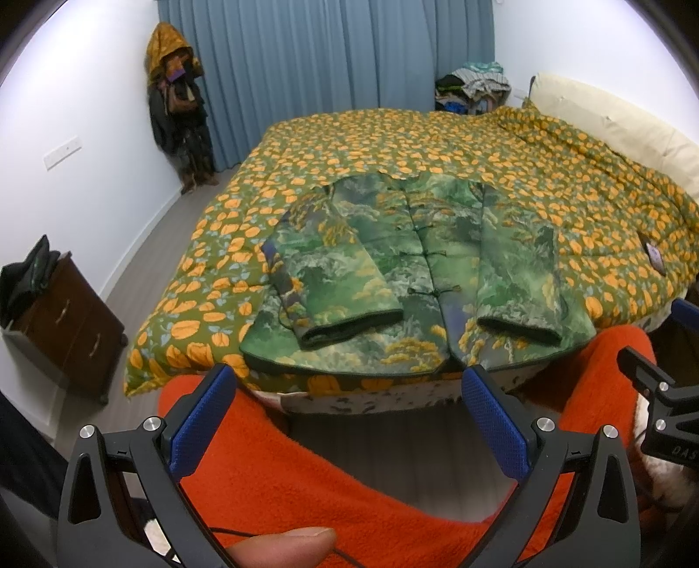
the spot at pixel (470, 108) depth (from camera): 2.1 metres.
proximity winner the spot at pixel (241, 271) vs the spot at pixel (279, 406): The spot at pixel (279, 406).
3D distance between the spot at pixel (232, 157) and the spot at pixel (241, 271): 2.5 metres.
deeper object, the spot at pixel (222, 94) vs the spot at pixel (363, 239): The spot at pixel (222, 94).
